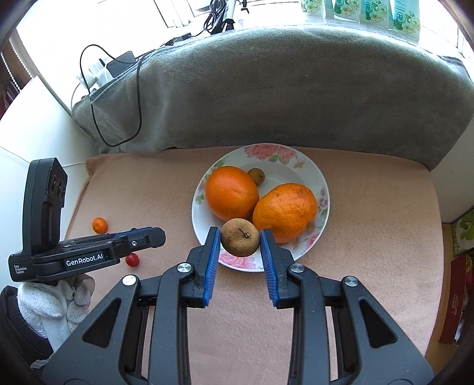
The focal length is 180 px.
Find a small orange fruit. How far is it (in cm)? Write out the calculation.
Position in the image: (231, 191)
Edges: (205, 196), (257, 189)
Span in pixels = √((257 − 205)² + (196 − 189)²) = 52 px
Actual span ≈ 6.4 cm
Distance from the camera = focal length × actual span ÷ span in pixels = 180 × 6.4 ÷ 52 = 22.2 cm
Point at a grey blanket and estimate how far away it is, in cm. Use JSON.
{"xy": [321, 86], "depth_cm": 16.3}
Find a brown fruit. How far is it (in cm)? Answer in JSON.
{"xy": [239, 235], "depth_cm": 11.6}
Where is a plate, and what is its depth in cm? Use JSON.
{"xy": [282, 163], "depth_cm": 25.5}
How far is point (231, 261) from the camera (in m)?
0.198
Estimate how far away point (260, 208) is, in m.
0.183
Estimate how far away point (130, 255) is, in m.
0.248
